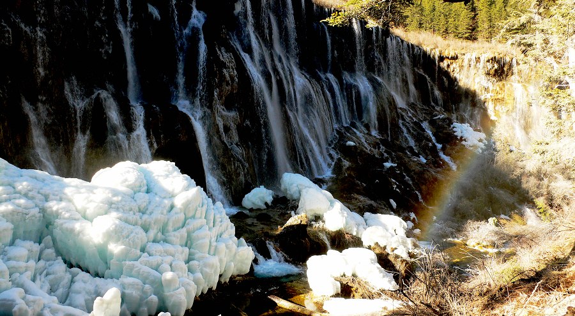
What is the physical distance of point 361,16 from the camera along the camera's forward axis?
35.6 ft

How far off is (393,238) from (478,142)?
70.8 feet

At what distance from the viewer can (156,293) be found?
6094 mm

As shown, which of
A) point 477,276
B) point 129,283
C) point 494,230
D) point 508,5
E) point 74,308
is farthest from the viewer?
point 508,5

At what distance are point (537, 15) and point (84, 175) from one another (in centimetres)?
1686

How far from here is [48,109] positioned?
12.9 metres

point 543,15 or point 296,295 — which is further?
point 543,15

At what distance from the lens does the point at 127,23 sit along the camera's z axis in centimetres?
1673

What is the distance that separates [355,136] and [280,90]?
663 cm

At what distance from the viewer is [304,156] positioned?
22266 millimetres

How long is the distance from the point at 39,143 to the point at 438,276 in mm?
11500

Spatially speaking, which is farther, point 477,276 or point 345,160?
point 345,160

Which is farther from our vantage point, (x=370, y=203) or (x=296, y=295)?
(x=370, y=203)

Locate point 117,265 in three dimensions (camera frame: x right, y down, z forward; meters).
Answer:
(-2.41, 1.53, 5.92)

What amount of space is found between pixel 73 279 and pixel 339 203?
950 cm

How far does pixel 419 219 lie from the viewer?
64.0 feet

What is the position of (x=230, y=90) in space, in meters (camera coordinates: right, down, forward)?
(-2.53, -3.00, 18.47)

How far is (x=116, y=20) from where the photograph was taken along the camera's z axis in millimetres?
16281

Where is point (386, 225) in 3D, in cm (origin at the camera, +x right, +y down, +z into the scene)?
(344, 232, 1445)

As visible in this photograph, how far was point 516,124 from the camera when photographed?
37.1m

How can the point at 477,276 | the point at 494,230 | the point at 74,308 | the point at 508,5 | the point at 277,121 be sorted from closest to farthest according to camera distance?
the point at 74,308
the point at 477,276
the point at 494,230
the point at 277,121
the point at 508,5

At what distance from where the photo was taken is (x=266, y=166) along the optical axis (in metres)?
20.1

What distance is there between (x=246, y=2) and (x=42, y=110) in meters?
14.1
